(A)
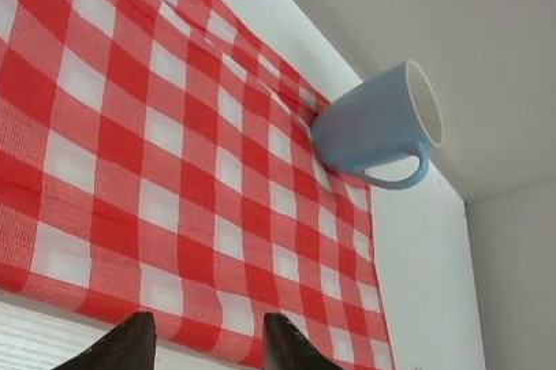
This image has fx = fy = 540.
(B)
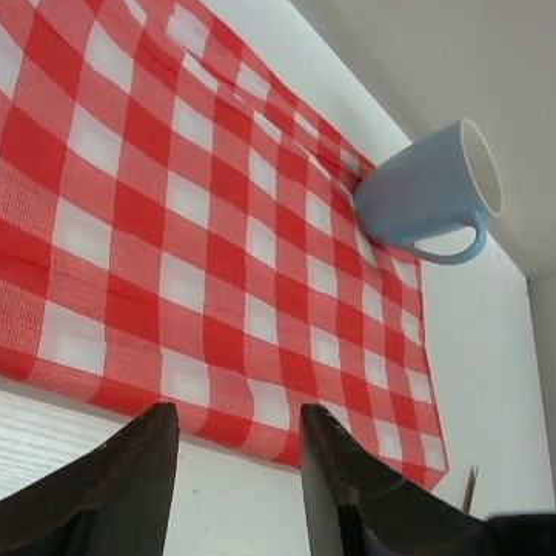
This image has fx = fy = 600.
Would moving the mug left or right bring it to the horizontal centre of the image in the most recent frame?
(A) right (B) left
B
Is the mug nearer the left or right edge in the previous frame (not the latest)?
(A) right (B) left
A
